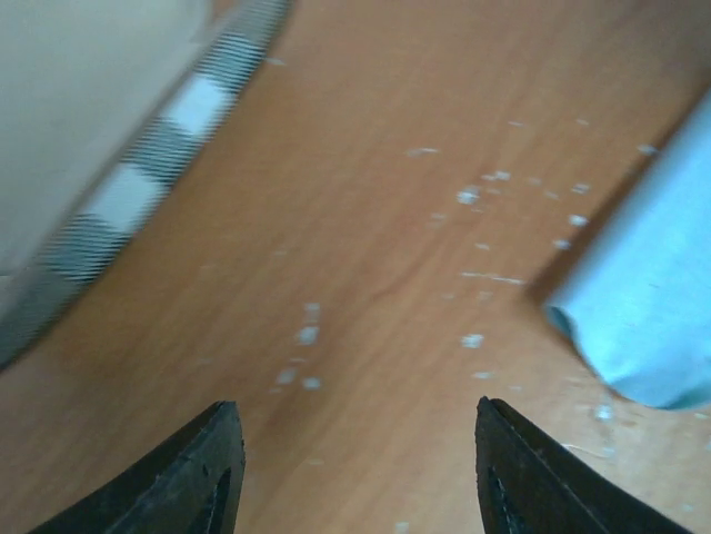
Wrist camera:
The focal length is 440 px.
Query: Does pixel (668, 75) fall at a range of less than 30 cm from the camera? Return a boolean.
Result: True
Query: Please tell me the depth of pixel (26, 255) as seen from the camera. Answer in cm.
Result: 15.0
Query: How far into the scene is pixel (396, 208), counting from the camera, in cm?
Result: 16.9
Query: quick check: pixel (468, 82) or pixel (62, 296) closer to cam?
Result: pixel (62, 296)
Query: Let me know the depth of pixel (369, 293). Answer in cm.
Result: 16.1
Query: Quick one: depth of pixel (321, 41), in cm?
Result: 18.5
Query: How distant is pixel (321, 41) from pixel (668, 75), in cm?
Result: 15.0
